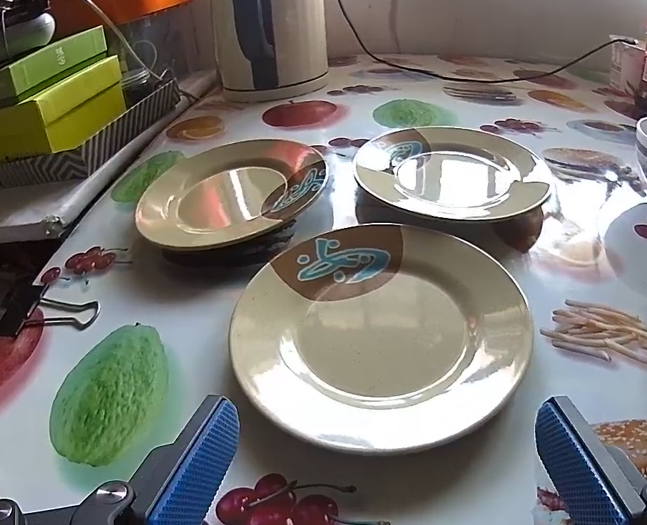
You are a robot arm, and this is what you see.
<question>I want the one farther from the camera, the surface at (630, 266) or the surface at (279, 27).</question>
<answer>surface at (279, 27)</answer>
<question>Depth check: which is nearer the camera, the surface at (462, 323) or the surface at (155, 154)?</question>
<answer>surface at (462, 323)</answer>
<question>The kettle at (272, 6) is how far from the camera (centimeters)? Just the number.</question>
<answer>44.9</answer>
<question>Of the surface at (444, 214) and the surface at (416, 135), is the latter farther from the camera? Write 1 for yes and 0 for no.</question>
<answer>1</answer>
